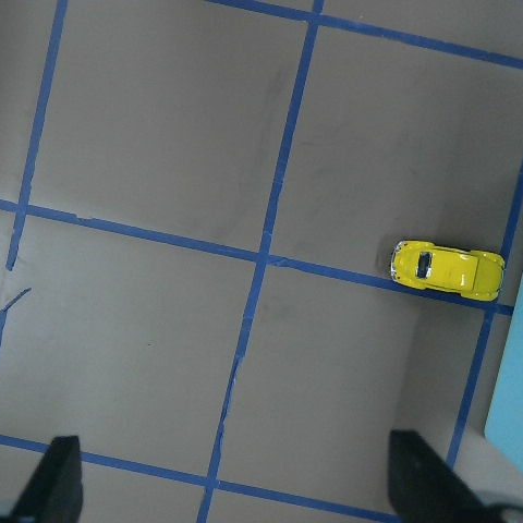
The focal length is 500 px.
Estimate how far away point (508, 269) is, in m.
0.514
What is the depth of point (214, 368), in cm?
52.0
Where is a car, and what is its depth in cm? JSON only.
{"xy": [423, 266], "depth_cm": 48.1}
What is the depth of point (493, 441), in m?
0.505
